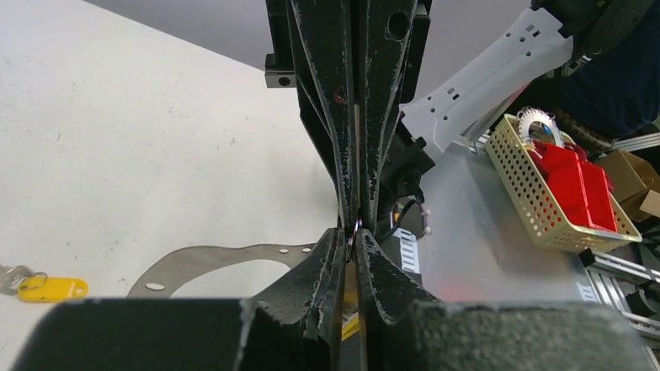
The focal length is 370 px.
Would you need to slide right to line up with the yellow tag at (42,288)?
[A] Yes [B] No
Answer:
[B] No
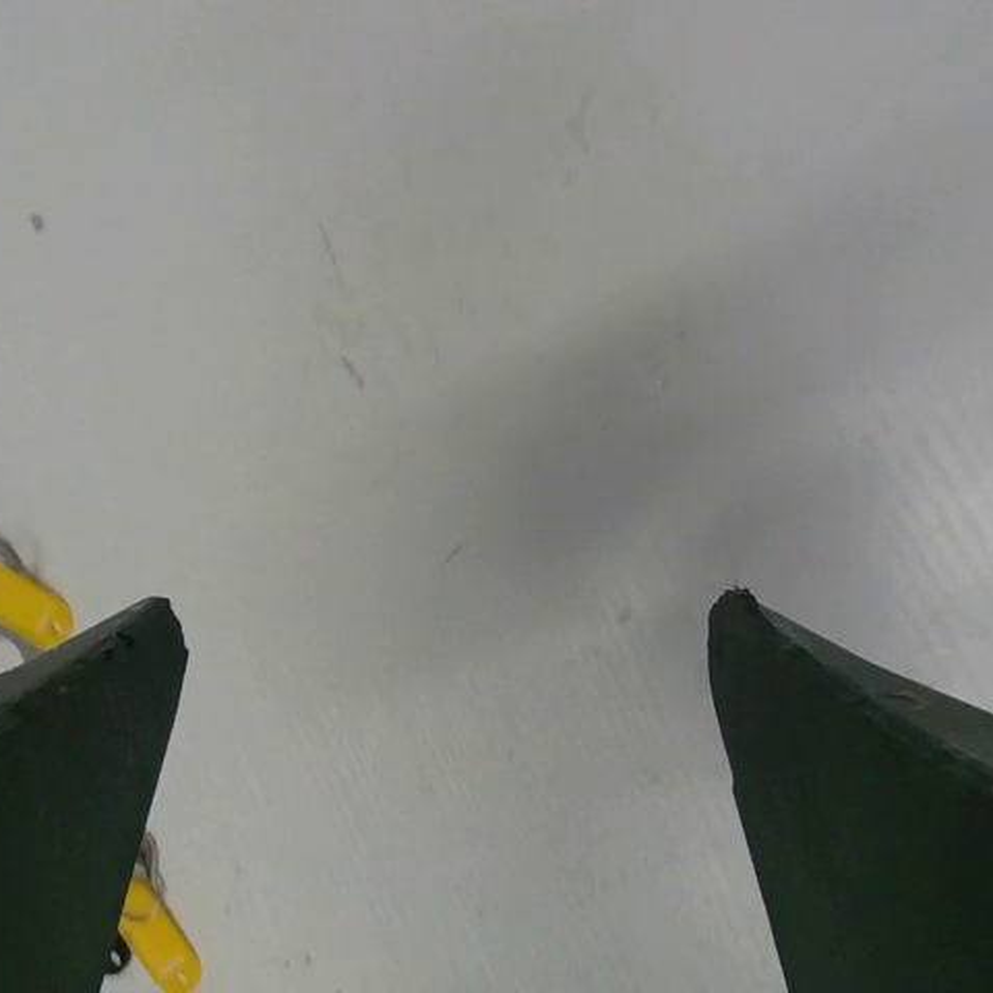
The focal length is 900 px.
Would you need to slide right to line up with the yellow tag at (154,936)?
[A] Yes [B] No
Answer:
[B] No
